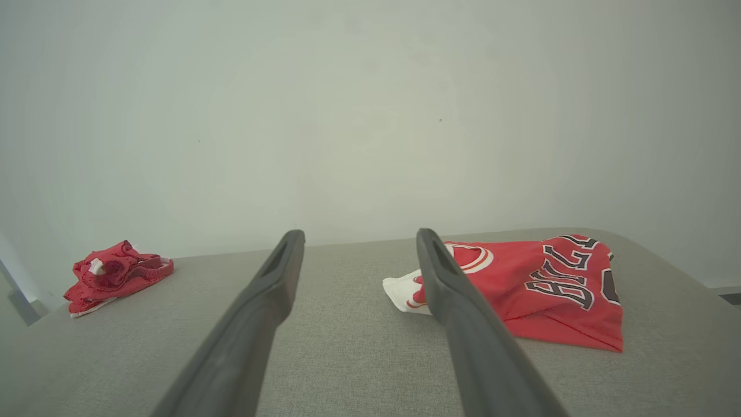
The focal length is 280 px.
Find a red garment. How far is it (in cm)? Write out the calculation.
Pixel: (132, 270)
Edges: (67, 291), (157, 254)
Span in the image = √((157 - 67)² + (291 - 254)²) = 97 px
Real span ≈ 18.2 cm
Distance = focal length × real span / span in the image = 280 × 18.2 / 97 = 52.5 cm
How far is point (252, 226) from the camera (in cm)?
72.1
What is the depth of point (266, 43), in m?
0.568
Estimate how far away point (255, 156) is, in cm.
65.6
